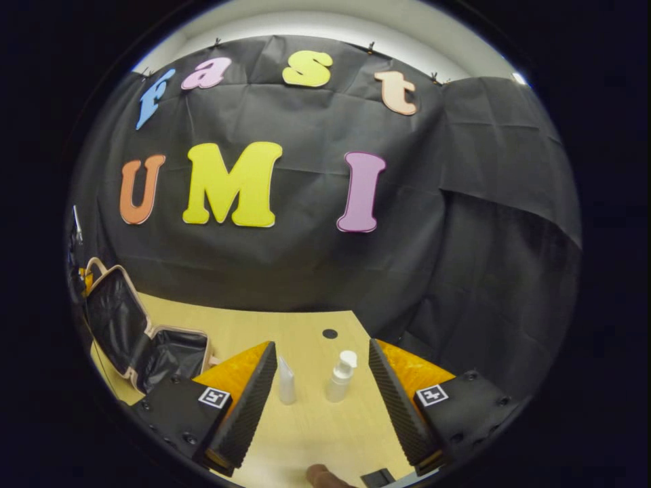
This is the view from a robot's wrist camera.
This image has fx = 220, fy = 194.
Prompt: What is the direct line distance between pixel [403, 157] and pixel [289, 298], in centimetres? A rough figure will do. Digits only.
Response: 77

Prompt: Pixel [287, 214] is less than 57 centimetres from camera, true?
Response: no

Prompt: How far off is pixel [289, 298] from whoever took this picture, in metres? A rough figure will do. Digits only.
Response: 0.82

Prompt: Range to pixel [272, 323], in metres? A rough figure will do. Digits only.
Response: 0.74

